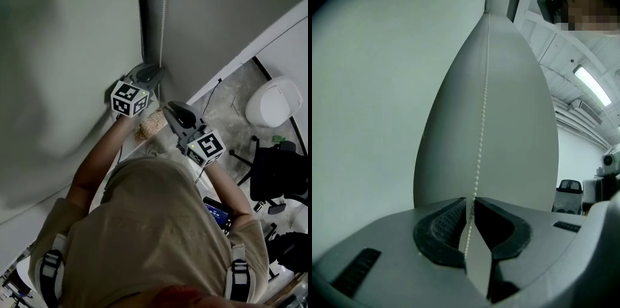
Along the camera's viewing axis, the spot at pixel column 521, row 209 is 6.6 centimeters out.
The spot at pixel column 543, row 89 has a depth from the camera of 15.2 centimeters.
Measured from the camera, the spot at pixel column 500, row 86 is 15.9 centimeters away.
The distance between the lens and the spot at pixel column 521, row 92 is 15.6 centimeters.
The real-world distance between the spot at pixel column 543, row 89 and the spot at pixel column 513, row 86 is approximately 8.9 centimeters.
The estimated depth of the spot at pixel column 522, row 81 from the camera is 15.7 centimeters.
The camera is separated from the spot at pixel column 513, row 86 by 15.7 centimeters.
